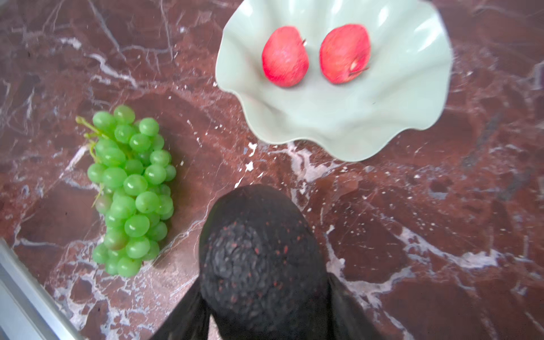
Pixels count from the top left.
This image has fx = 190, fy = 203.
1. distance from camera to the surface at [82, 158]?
0.246 m
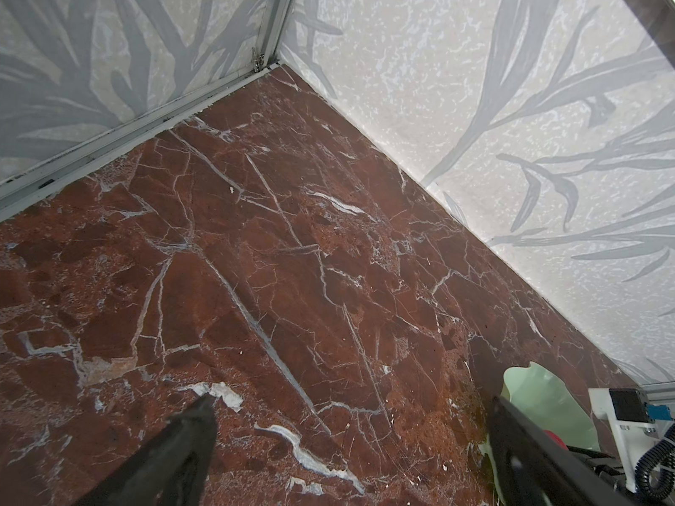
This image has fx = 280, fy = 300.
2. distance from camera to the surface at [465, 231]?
0.582 m
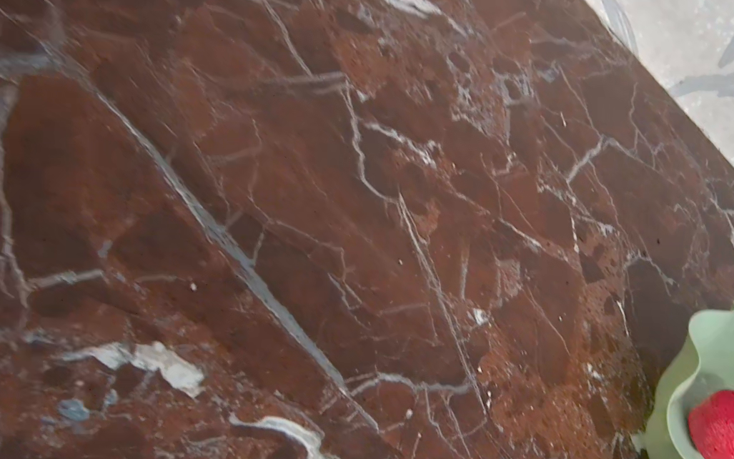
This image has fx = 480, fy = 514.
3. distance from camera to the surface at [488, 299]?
0.319 m
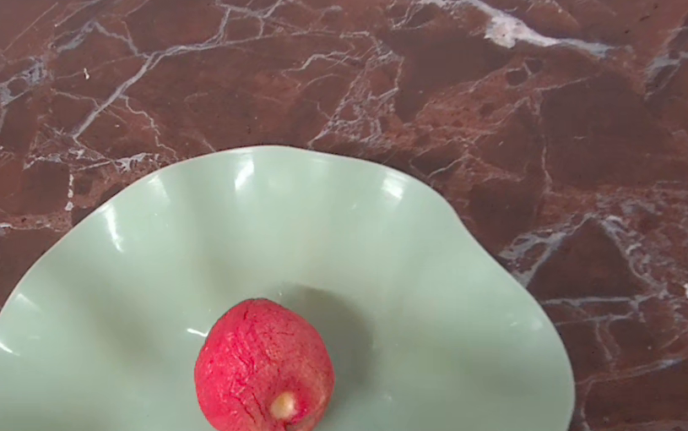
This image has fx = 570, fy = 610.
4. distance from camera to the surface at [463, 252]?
0.213 m
